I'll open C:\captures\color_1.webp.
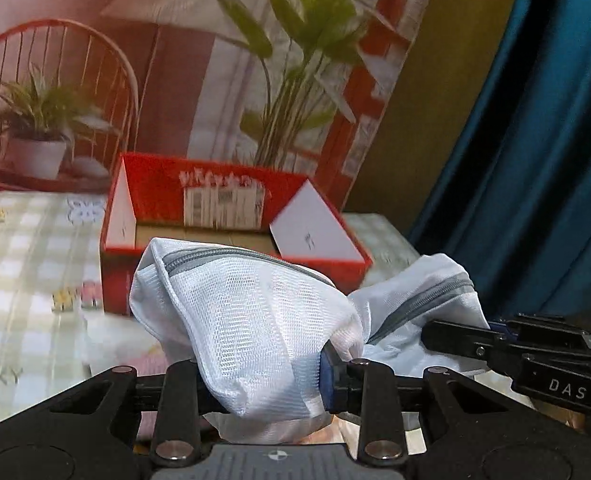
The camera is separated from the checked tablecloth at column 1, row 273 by 35.5cm.
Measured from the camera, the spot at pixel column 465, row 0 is 60.1cm away.
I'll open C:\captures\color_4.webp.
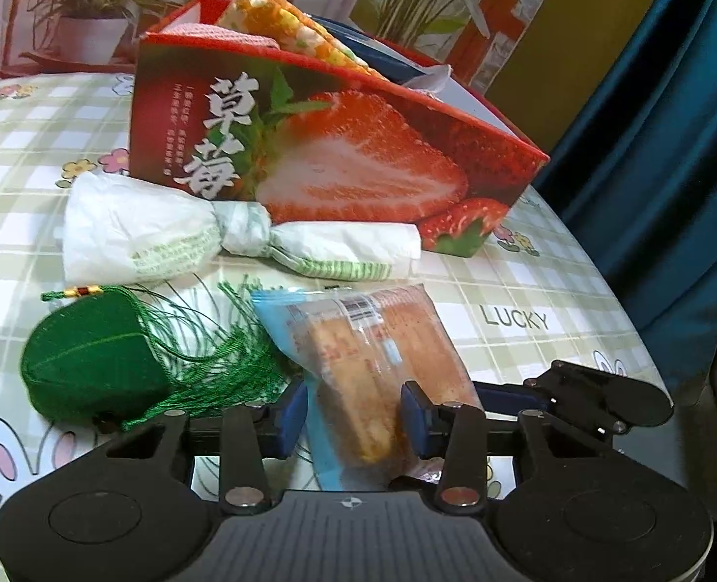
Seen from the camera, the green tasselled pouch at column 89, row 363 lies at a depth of 11.3cm.
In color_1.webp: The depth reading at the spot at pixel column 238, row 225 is 57.8cm.
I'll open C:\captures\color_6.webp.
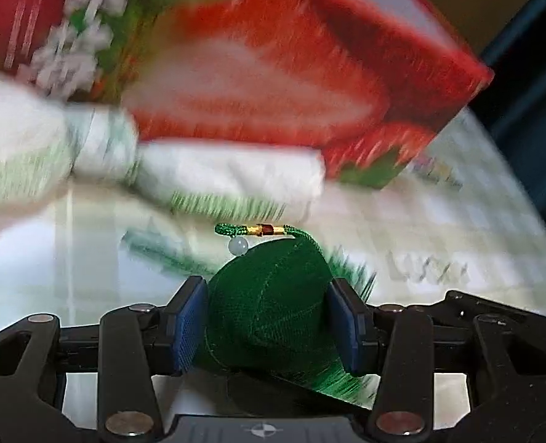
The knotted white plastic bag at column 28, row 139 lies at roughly 17.4cm from the camera.
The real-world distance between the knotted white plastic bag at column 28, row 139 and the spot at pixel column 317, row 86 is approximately 14.9cm.
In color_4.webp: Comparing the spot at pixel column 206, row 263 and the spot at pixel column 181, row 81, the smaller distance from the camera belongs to the spot at pixel column 181, row 81.
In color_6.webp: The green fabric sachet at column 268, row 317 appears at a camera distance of 13.5cm.
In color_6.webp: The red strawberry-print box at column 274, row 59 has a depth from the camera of 22.0cm.
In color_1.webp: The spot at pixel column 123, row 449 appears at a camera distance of 5.2cm.
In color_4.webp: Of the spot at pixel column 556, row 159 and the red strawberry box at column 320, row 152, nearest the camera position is the red strawberry box at column 320, row 152.
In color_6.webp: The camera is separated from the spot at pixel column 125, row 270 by 20.3cm.
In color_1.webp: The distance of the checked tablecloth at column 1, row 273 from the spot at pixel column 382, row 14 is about 78.7cm.
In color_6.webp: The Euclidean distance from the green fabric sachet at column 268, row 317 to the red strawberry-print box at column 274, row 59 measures 13.8cm.
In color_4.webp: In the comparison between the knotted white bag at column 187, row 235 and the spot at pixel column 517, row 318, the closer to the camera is the knotted white bag at column 187, row 235.
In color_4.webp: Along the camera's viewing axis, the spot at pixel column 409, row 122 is 21.4cm out.
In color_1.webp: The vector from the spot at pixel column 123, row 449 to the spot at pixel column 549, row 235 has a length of 76.8cm.
